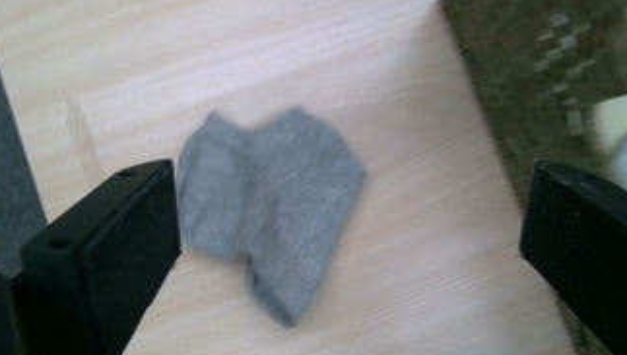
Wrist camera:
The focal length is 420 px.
The point at column 476, row 247 to the point at column 117, row 99, how far (millimetres)? Answer: Best guess: 206 mm.
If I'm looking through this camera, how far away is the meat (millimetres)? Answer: This photo doesn't show any meat.
Let me know the depth of the crumpled grey sock. In millimetres, please. Answer: Around 212 mm.
Estimate the real-world distance between the point at column 311, row 297 and the point at column 210, row 270. In millimetres, please. Answer: Around 55 mm.
